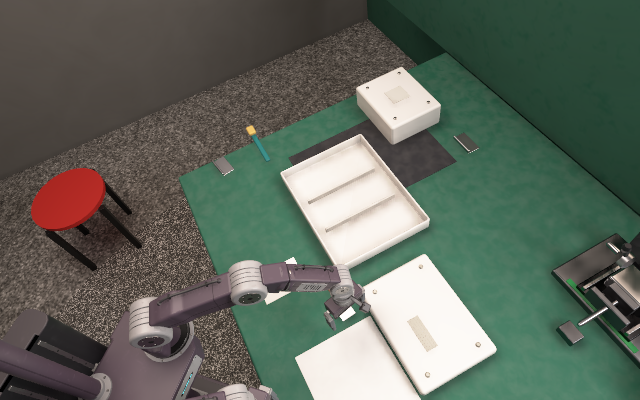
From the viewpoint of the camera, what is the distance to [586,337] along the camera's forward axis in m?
1.337

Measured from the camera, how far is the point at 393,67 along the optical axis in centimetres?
322.9

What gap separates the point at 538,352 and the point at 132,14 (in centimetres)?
281.0

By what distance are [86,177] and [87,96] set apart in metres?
0.883

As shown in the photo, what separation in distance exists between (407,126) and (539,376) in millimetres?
1003

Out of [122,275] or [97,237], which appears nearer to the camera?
[122,275]

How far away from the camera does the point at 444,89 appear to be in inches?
78.81

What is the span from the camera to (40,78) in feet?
9.070

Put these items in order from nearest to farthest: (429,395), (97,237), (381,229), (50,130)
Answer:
(429,395) < (381,229) < (97,237) < (50,130)

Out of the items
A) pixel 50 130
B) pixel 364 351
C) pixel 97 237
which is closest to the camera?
pixel 364 351

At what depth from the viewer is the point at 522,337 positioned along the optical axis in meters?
1.362

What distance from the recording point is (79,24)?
264.6cm

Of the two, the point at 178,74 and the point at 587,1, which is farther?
the point at 178,74

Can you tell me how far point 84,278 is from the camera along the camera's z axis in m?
2.577

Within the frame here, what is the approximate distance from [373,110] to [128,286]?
1.699m

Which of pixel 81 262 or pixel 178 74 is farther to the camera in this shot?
pixel 178 74

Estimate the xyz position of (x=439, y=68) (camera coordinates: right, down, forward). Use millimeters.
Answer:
(563, -619, 2083)

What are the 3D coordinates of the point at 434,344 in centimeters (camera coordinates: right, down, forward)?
(34.9, 44.1, 135.0)

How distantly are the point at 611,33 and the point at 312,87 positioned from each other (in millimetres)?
2145

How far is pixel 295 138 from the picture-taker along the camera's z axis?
1959 millimetres

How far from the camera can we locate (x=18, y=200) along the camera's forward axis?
9.839 feet

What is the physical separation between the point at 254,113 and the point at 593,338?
2.465m

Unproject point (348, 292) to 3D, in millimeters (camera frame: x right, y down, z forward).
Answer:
(77, 250, 1197)
